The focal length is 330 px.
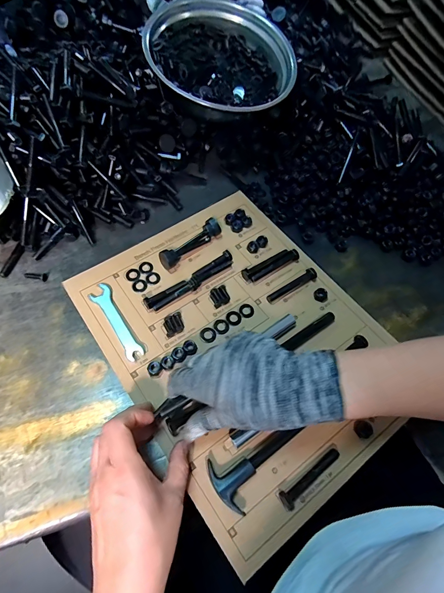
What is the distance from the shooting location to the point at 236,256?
467mm

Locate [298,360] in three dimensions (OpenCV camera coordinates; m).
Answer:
(0.065, 0.056, 0.286)

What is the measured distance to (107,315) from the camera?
408 mm

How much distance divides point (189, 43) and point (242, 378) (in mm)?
493

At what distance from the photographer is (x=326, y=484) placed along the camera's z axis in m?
0.335

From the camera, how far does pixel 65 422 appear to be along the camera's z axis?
1.150 feet

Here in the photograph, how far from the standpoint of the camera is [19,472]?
0.327 meters

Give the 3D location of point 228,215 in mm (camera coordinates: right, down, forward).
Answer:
(9, -118, 493)

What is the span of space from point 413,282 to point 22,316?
1.702 feet

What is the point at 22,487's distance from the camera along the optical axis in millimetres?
318

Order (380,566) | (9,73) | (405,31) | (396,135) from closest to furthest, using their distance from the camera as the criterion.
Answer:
(380,566), (9,73), (396,135), (405,31)

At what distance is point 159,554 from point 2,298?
34.9cm

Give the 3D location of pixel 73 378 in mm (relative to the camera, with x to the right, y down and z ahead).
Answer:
(-172, 95, 373)

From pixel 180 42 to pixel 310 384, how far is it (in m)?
0.510

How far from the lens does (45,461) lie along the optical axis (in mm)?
331

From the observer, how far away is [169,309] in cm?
42.1

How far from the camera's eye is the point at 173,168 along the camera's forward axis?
1.691 feet

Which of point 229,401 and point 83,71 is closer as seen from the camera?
point 229,401

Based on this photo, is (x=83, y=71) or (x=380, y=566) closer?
(x=380, y=566)

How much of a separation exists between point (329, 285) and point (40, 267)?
0.392 metres

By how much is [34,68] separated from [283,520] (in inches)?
22.73

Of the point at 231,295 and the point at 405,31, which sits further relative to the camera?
the point at 405,31

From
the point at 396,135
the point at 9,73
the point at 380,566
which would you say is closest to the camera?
the point at 380,566
